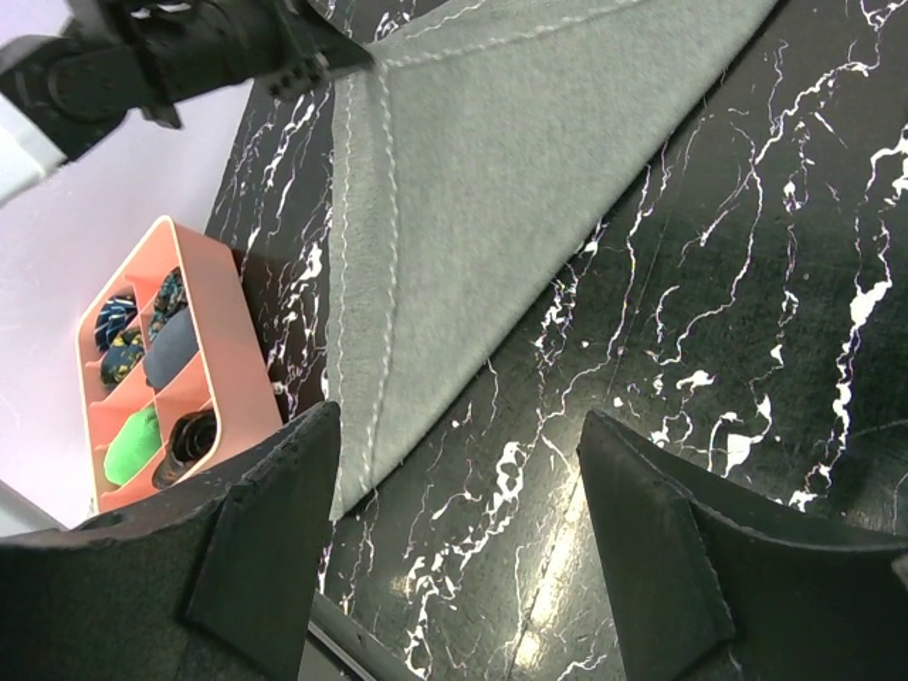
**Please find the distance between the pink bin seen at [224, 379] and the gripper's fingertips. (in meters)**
0.449m

